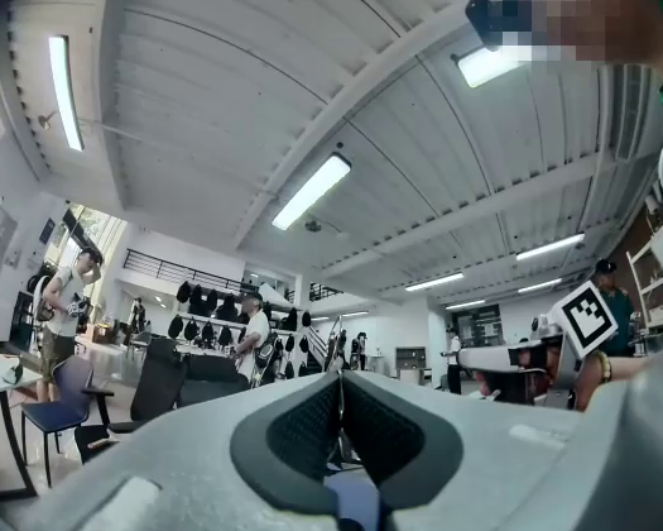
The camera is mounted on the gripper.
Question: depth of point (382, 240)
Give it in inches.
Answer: I'd say 119.9 inches.

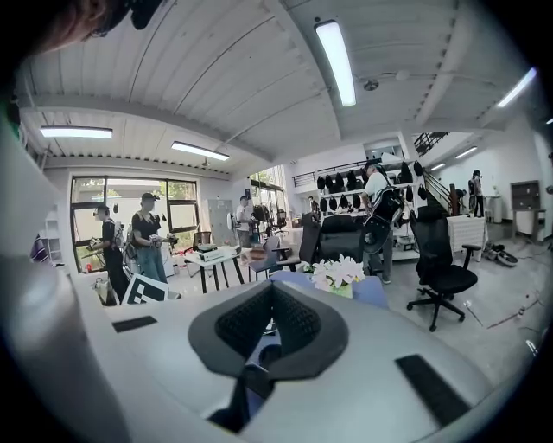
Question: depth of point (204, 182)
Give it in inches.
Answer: I'd say 153.4 inches.

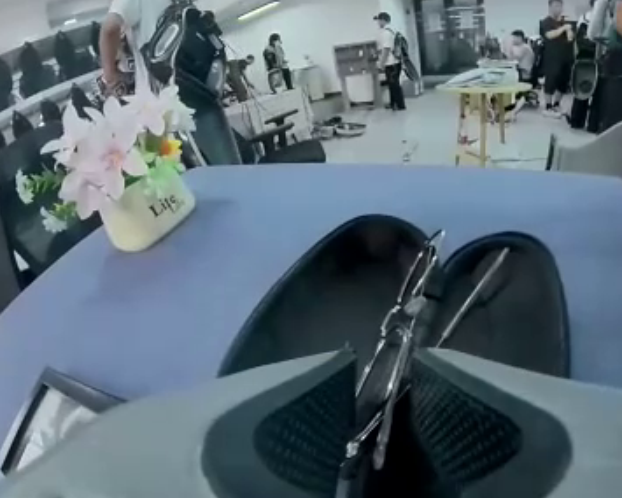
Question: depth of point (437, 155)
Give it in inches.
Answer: I'd say 87.3 inches.

